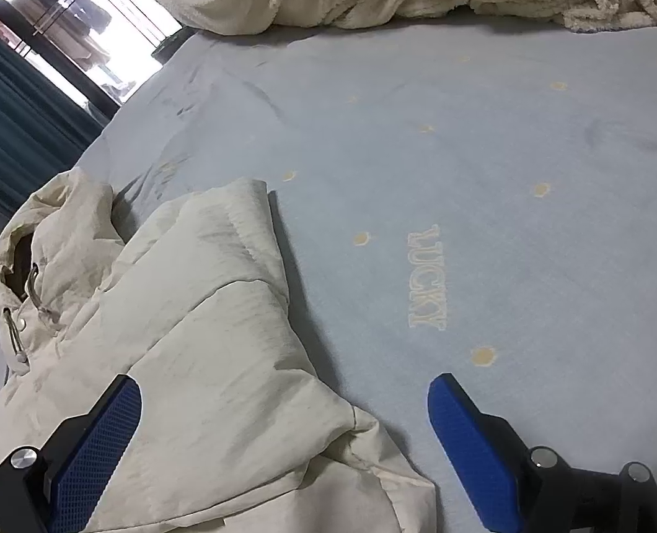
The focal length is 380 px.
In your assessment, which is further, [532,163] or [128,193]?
[128,193]

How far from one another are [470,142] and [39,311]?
1.461 feet

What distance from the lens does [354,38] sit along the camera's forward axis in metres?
0.470

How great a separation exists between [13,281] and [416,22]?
0.660 metres

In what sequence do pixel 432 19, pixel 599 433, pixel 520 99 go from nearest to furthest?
pixel 599 433 < pixel 520 99 < pixel 432 19

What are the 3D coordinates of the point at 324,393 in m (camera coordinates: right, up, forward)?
(-0.001, -0.058, 0.168)

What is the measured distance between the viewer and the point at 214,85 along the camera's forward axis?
0.593 meters

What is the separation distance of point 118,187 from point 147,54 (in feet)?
7.266

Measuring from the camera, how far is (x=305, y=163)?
13.46 inches

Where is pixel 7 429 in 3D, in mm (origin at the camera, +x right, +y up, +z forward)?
(-396, -204, 316)

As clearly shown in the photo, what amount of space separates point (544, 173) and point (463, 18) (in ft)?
0.966

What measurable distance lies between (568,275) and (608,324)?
0.119 ft

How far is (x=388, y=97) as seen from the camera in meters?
0.348

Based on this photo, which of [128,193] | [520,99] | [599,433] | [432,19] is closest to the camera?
[599,433]

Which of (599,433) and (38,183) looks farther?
(38,183)

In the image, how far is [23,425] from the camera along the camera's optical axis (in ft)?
1.005

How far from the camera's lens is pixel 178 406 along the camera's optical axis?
181 mm

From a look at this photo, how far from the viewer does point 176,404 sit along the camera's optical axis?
7.19 inches

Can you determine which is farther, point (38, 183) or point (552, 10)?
point (38, 183)

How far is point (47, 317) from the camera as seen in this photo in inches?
13.14

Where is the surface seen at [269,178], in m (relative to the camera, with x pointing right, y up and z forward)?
(-0.055, 0.084, 0.353)

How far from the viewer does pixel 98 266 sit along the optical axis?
0.344 metres

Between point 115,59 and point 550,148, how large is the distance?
275.1 cm
